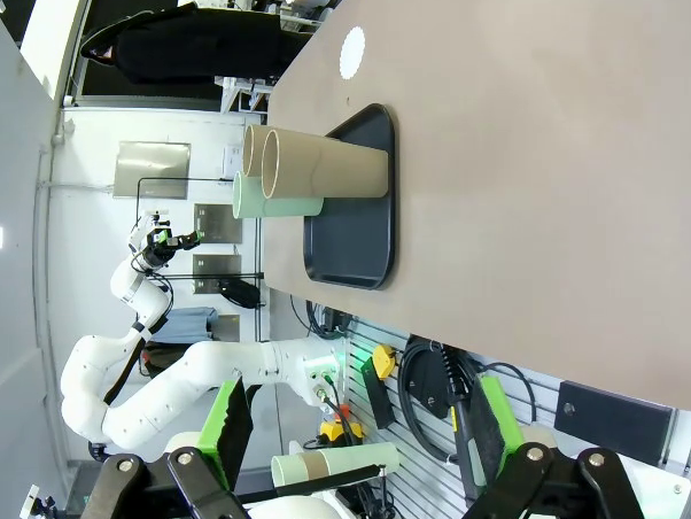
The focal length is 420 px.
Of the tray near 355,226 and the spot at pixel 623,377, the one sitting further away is the tray near 355,226.
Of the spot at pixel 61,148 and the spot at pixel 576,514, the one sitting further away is the spot at pixel 61,148.
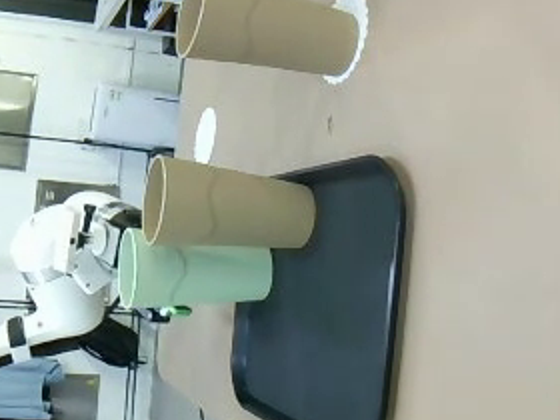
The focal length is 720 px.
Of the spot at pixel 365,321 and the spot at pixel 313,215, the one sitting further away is the spot at pixel 313,215.
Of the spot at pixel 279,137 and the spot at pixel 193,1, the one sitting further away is the spot at pixel 279,137.
